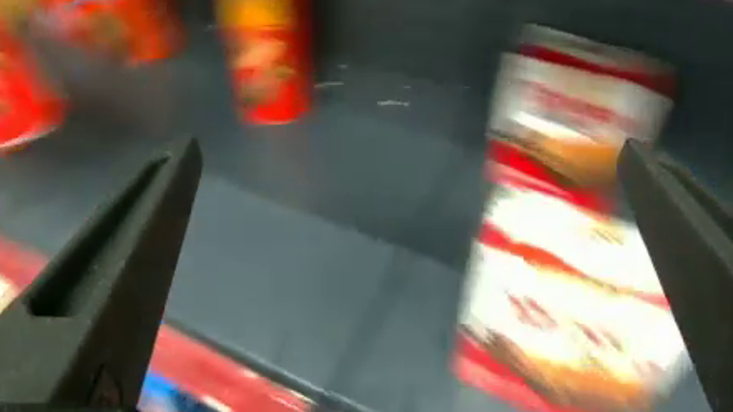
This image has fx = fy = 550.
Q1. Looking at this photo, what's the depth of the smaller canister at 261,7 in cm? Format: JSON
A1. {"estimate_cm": 47.4}

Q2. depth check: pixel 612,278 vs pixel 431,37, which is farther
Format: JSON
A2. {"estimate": "pixel 431,37"}

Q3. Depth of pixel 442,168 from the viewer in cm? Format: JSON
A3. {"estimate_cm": 50.8}

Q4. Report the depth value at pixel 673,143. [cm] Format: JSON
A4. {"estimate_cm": 48.3}

